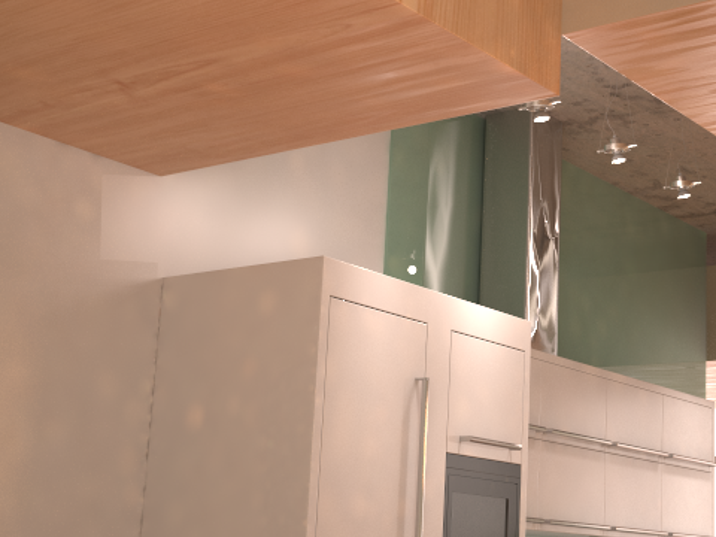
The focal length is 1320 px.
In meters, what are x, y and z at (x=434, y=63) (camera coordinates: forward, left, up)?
(3.35, -0.20, 0.52)

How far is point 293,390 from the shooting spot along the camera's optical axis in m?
4.00

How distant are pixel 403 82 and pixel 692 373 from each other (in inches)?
179

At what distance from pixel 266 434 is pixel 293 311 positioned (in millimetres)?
388

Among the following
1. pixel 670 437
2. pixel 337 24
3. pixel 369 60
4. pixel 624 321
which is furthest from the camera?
pixel 624 321

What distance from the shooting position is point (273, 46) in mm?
3312

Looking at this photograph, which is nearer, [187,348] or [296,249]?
[187,348]

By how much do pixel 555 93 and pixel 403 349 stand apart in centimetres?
114

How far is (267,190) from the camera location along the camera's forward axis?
4.93 metres

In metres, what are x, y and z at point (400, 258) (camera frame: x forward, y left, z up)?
(5.49, -0.18, 0.04)

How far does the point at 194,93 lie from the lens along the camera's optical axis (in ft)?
12.1

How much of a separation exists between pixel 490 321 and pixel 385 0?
1.92 meters

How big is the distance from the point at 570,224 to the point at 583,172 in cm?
33

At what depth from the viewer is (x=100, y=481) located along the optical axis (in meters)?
4.20

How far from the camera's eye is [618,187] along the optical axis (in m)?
7.03

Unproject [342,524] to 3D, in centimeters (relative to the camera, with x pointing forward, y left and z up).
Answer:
(398, 5, -77)

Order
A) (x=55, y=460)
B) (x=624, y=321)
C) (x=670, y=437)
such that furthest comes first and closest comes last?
1. (x=624, y=321)
2. (x=670, y=437)
3. (x=55, y=460)

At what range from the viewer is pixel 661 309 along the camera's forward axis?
7.30 m

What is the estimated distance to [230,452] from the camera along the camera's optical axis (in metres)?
4.11

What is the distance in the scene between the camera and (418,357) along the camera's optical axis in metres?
4.35

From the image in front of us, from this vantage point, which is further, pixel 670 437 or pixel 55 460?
pixel 670 437

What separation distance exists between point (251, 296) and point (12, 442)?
85 cm

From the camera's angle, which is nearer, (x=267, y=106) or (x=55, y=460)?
(x=267, y=106)
